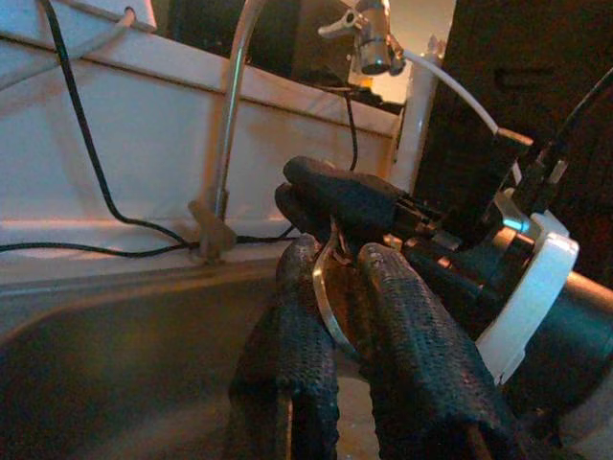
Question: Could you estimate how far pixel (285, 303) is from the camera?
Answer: 0.074 metres

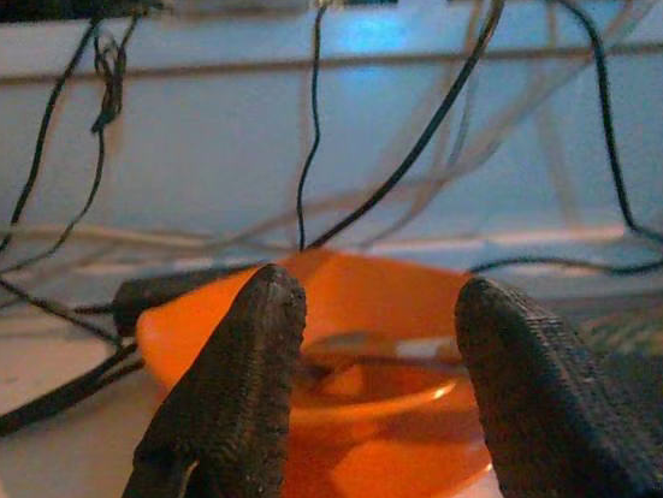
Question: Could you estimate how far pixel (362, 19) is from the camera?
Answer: 0.372 metres

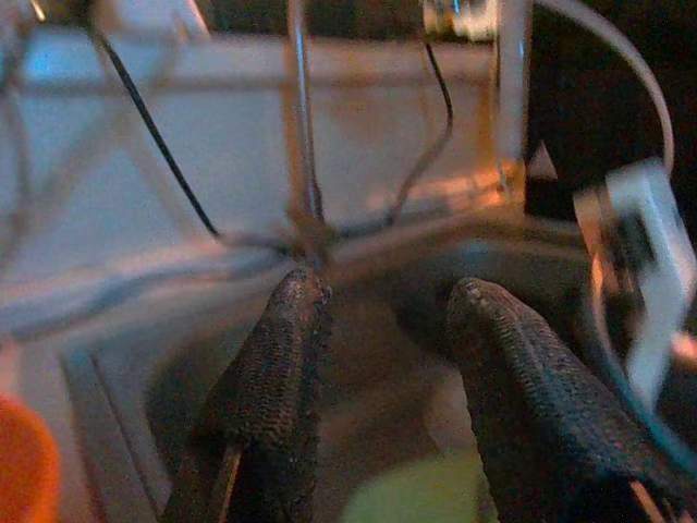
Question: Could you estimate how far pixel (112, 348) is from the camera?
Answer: 0.353 metres

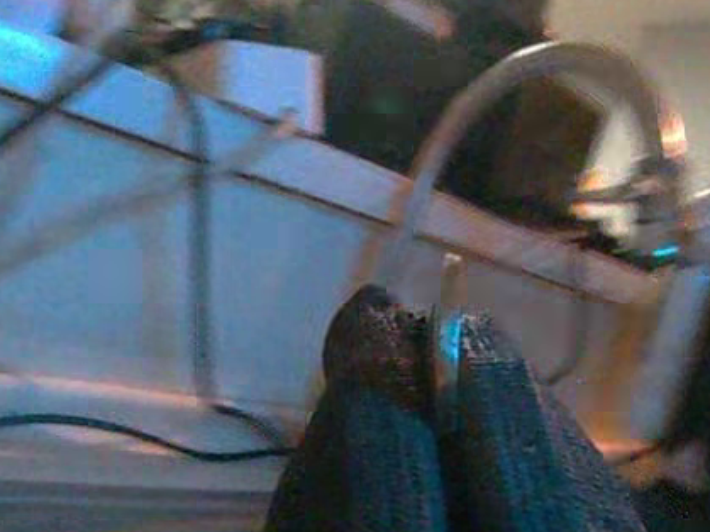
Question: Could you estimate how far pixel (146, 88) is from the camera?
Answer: 0.397 metres

